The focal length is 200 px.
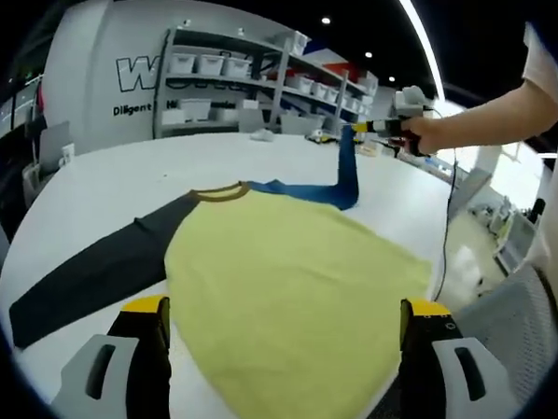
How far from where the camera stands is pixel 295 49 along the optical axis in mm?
2209

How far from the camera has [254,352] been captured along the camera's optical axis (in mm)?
147

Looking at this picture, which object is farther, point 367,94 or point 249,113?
point 367,94

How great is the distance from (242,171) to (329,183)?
26.0 centimetres

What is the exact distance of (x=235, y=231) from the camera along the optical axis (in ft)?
0.99

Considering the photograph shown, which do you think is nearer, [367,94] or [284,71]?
[284,71]

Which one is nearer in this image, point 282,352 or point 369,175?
point 282,352

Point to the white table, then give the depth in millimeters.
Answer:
(126,175), 428 millimeters

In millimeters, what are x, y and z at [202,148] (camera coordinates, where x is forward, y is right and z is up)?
(730, -311, 244)

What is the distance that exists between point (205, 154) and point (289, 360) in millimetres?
682

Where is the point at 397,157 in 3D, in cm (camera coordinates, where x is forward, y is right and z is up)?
(191.4, 135.1, 60.6)

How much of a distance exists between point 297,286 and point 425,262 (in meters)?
0.27

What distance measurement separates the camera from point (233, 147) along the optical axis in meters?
0.80

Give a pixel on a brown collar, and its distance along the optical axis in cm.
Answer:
[220,191], 41.3 cm

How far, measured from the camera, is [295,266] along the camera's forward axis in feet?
0.84

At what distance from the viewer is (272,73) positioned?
2.64 m

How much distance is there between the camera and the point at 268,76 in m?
2.61

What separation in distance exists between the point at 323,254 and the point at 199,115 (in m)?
2.39

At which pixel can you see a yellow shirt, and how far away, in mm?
[284,298], 210 mm

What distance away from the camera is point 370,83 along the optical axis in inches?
156.11
